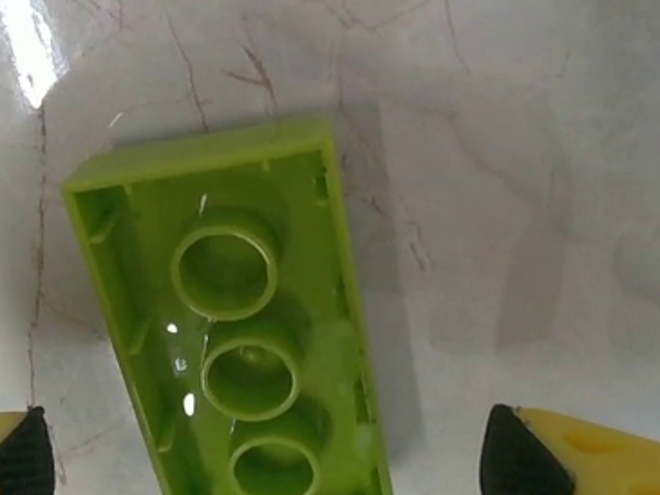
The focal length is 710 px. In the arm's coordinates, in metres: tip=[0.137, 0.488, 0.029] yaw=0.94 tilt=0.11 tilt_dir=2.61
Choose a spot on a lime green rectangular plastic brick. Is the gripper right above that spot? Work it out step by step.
Lime green rectangular plastic brick: pixel (216, 244)
Going straight down, the gripper lands at: (265, 434)
Gap right in the picture ≈ -0.006 m
Gap up in the picture ≈ 0.027 m
Picture right, in the arm's axes = (cos(yaw), sin(yaw)) = (cos(0.94), sin(0.94)) = (0.590, 0.808)
Picture up, in the arm's axes = (-sin(yaw), cos(yaw)) = (-0.808, 0.590)
Move = gap right * picture right + gap up * picture up = -0.006 * (0.590, 0.808) + 0.027 * (-0.808, 0.590) = (-0.025, 0.011) m
Goal = tip + move = (0.137, 0.488) + (-0.025, 0.011) = (0.112, 0.499) m
Length of the move = sqrt((-0.025)^2 + 0.011^2) = 0.027 m
Lined up (within 0.02 m)? 0.027 >= 0.02, so no
